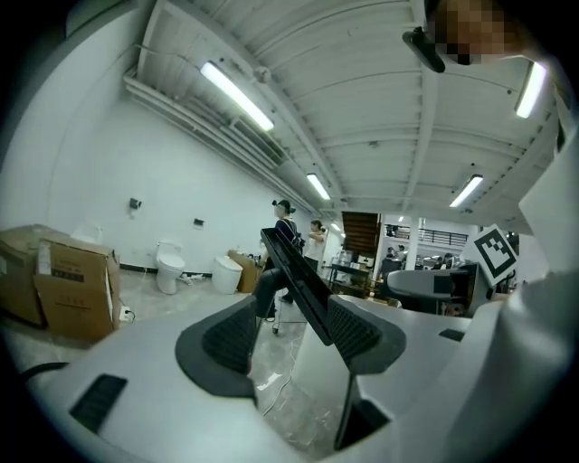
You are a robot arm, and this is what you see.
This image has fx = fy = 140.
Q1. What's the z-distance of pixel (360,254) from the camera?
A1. 4.49 m.

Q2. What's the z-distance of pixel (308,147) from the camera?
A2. 2.06 m.

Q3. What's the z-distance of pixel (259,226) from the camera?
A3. 3.31 m.

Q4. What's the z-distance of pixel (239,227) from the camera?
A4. 2.86 m.

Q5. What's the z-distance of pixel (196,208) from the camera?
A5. 2.09 m.

